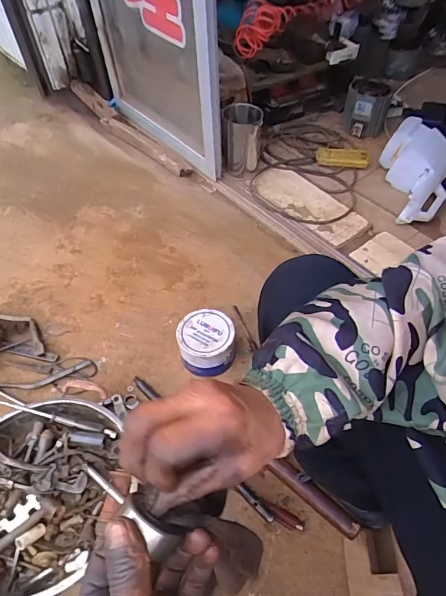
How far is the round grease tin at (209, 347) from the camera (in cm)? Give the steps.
Opposite edges: (205, 308), (205, 377)
Real size ≈ 15.4 cm
Size in the image = 377 − 308 = 69 px
Focal length ≈ 400 px
Distance from the camera = focal length × real size / size in the image = 400 × 15.4 / 69 = 89.3 cm
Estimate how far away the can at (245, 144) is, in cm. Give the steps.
Opposite edges: (240, 102), (240, 176)
Real size ≈ 26.9 cm
Size in the image = 176 − 102 = 74 px
Distance from the camera = focal length × real size / size in the image = 400 × 26.9 / 74 = 145.4 cm
